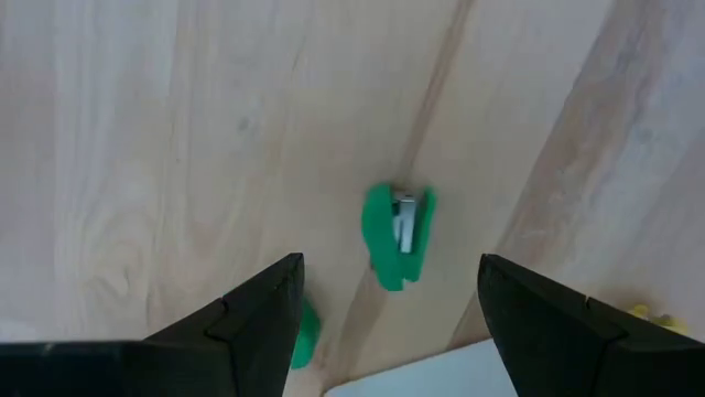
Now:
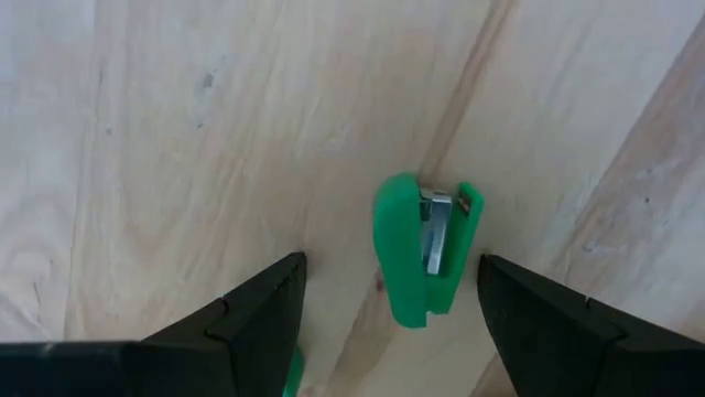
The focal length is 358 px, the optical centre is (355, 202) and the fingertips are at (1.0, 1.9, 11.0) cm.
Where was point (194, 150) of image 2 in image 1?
[236, 172]
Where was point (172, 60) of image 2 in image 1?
[220, 111]
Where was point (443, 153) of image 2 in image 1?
[411, 164]
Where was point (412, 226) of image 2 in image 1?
[387, 221]
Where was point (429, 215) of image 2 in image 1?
[399, 211]
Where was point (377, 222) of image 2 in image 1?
[363, 215]
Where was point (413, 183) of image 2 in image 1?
[388, 190]
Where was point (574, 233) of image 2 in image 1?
[513, 220]
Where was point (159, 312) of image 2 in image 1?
[211, 290]
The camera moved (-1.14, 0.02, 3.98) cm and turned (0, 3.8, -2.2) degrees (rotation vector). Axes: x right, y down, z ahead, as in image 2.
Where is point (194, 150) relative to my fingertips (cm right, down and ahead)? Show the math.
In image 1: (236, 172)
Lens distortion: small
Without the rotation = (236, 172) rotated by (0, -3.8, 2.2) degrees = (210, 166)
Shift in x = 210 − 194 = 16 px
Pixels from centre = 210 − 355 = -145 px
Depth = (focal length × move right − pixels from centre × move ahead) ÷ shift = (358 × (-1.14) − (-145) × 3.98) ÷ 16 = (-408.12 − (-577.1)) ÷ 16 = 168.98 ÷ 16 = 10.6 cm
Right of the camera = (x − centre x) × depth ÷ focal length = (194 − 355) × 10.6 ÷ 358 = -4.8 cm
Down from the camera = (y − centre y) × depth ÷ focal length = (150 − 202) × 10.6 ÷ 358 = -1.5 cm
From the fingertips = (right, down, depth) − fingertips = (-4.8, -1.5, 10.6) − (1.0, 1.9, 11.0) = (-5.8, -3.4, -0.4) cm
Would closing now pinch that exact spot? no
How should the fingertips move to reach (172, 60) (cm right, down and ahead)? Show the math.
In image 1: (220, 111)
Lens distortion: small
Without the rotation = (220, 111) rotated by (0, -3.8, 2.2) degrees = (196, 103)
Shift in y = 103 − 60 = 43 px
Pixels from centre = 103 − 202 = -99 px
Depth = (focal length × move down − pixels from centre × move ahead) ÷ shift = (358 × 0.02 − (-99) × 3.98) ÷ 43 = (7.16 − (-394.02)) ÷ 43 = 401.18 ÷ 43 = 9.3 cm
Right of the camera = (x − centre x) × depth ÷ focal length = (172 − 355) × 9.3 ÷ 358 = -4.8 cm
Down from the camera = (y − centre y) × depth ÷ focal length = (60 − 202) × 9.3 ÷ 358 = -3.7 cm
From the fingertips = (right, down, depth) − fingertips = (-4.8, -3.7, 9.3) − (1.0, 1.9, 11.0) = (-5.8, -5.6, -1.7) cm
Would closing now pinch that exact spot? no
